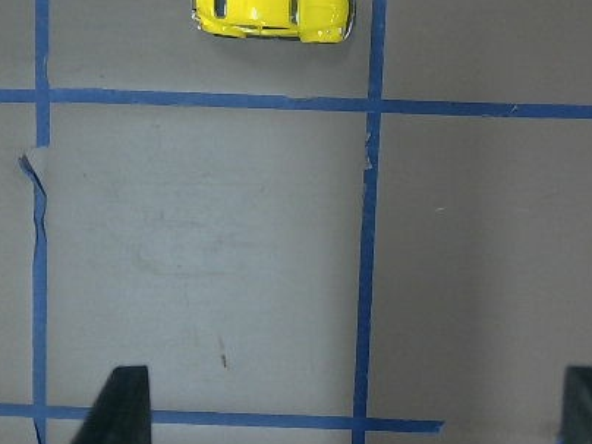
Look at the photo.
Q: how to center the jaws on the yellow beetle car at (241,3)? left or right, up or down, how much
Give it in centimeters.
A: 5.1 to the left / 11.6 up
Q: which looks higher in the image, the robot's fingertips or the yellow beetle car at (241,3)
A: the yellow beetle car at (241,3)
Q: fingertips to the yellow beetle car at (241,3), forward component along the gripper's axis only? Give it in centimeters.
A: 30.0
